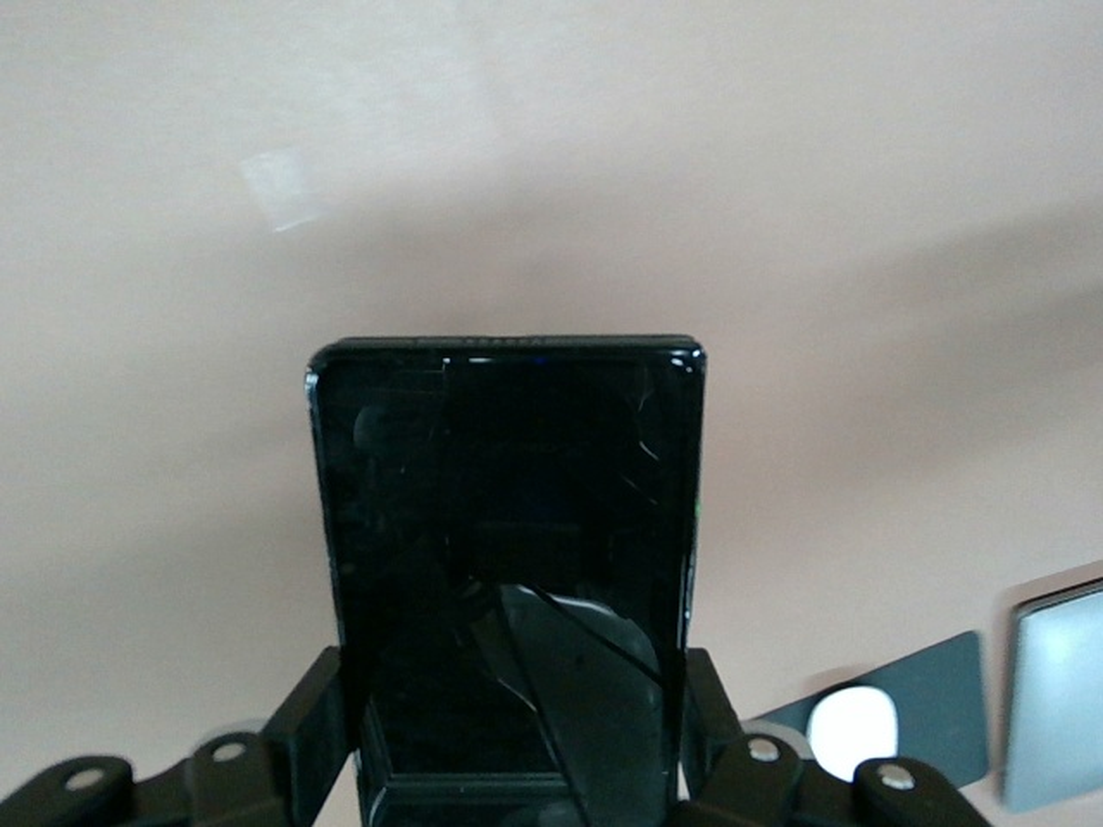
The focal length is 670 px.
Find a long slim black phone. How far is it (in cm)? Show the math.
Pixel: (507, 481)
Edges: (333, 581), (690, 581)
Size in the image = 690 - 333 = 357 px
Real size ≈ 7.0 cm
Depth = focal length * real size / size in the image = 670 * 7.0 / 357 = 13.1 cm
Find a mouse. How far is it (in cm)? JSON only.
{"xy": [852, 731], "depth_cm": 46.1}
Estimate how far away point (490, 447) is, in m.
0.12
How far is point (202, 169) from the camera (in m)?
0.27
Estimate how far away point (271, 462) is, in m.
0.33
